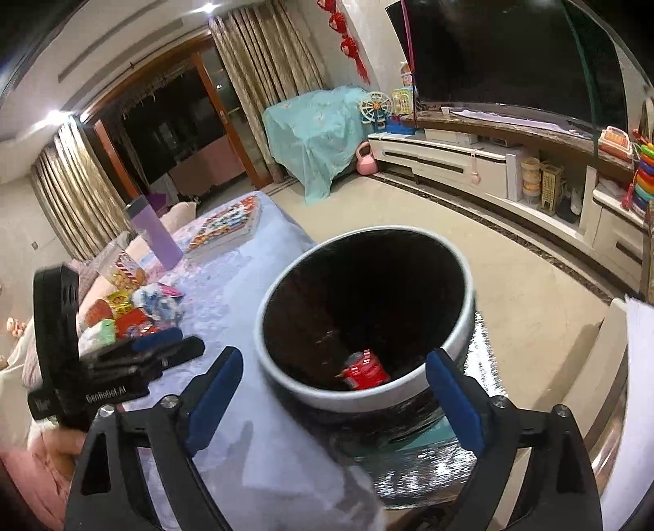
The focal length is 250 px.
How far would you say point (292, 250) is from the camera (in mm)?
408

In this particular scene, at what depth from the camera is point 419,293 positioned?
287mm

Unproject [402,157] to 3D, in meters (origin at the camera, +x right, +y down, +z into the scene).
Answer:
(0.445, -0.789, 1.438)

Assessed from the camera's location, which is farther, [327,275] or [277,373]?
[327,275]

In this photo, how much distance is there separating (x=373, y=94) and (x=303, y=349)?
1.89 m

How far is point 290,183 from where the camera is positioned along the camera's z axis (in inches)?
94.86

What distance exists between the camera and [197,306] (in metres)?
0.34

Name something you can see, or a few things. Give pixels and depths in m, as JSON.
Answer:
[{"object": "snack jar", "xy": [122, 266], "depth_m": 0.473}, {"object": "white-rimmed bin", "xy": [368, 398], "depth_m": 0.144}, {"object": "TV cabinet", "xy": [469, 159], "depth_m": 0.939}, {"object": "red snack wrapper", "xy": [363, 369], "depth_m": 0.296}, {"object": "purple bottle", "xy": [157, 233], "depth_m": 0.477}]

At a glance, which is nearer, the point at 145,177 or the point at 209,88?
the point at 209,88

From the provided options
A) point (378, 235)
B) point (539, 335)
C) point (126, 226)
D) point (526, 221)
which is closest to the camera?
point (378, 235)

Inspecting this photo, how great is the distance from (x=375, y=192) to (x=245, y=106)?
173.1cm

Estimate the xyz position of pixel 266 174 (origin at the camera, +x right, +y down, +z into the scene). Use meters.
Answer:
(-0.760, -1.218, 2.655)

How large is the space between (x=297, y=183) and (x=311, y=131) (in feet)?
2.34

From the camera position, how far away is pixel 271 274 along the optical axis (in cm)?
33.0

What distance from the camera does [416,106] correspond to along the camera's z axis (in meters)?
1.18

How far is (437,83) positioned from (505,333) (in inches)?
48.94

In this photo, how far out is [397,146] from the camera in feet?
4.63

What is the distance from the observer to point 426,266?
25.6cm
